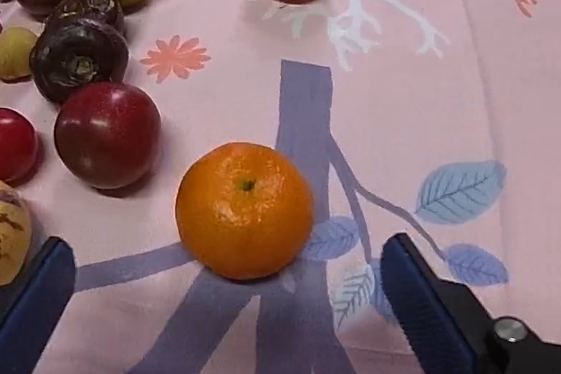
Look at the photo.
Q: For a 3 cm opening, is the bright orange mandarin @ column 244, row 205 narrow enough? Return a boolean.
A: false
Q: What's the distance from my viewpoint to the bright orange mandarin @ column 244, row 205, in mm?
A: around 127 mm
